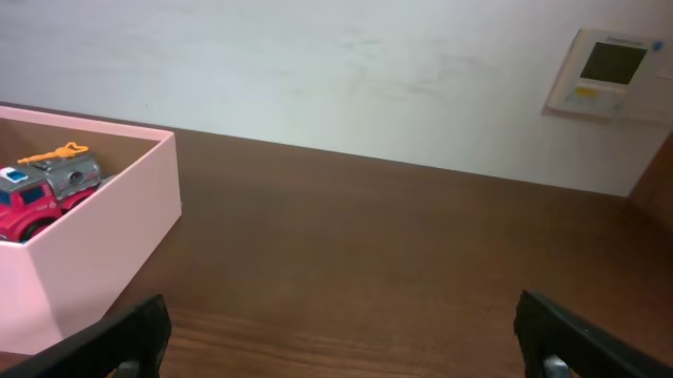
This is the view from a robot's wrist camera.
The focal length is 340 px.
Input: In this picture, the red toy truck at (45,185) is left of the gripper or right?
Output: left
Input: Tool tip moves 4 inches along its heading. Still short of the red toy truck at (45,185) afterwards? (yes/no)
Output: yes
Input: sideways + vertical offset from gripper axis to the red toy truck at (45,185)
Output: left: 10.3 inches, down: 2.1 inches
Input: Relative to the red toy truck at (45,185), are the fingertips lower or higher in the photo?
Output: lower
